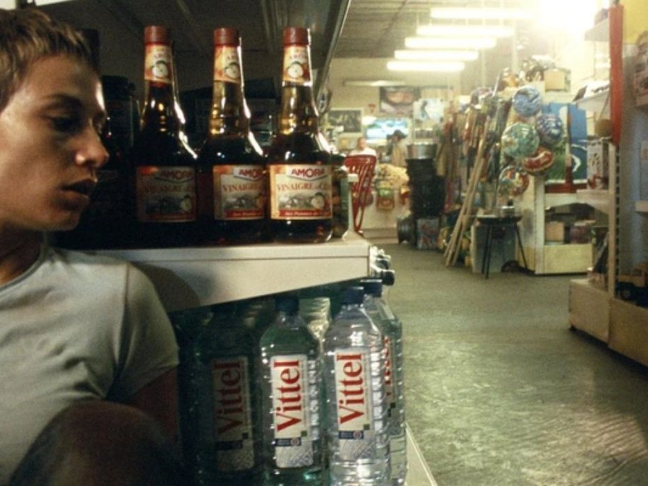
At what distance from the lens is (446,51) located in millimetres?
11500

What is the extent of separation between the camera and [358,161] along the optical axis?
388 cm

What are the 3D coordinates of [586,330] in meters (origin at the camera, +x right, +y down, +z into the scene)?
(1.57, 0.52, 4.57)

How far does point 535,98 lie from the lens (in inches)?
285

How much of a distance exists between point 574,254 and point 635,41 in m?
3.76

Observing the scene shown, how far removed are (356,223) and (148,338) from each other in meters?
2.75

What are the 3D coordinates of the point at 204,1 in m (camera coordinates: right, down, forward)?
(-0.28, -0.57, 1.85)

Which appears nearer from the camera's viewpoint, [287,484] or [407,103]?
[287,484]

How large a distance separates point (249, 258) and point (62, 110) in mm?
332

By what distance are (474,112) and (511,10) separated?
1.24m

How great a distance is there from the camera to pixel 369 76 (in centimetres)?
1710

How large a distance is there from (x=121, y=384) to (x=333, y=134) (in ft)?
49.3

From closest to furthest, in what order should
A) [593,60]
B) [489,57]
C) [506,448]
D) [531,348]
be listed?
[506,448], [531,348], [593,60], [489,57]

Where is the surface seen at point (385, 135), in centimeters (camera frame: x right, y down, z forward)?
(131, -232, 1671)

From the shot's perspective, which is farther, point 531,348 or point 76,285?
point 531,348

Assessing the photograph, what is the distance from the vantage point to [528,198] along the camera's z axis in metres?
7.74

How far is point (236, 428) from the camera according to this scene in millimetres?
1190

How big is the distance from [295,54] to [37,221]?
1.55 ft

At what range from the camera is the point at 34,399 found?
1012mm

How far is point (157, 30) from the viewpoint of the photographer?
122 cm

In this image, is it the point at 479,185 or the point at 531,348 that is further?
the point at 479,185

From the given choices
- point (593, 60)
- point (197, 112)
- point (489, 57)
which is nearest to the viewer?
point (197, 112)

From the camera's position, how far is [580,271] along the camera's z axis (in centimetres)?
760
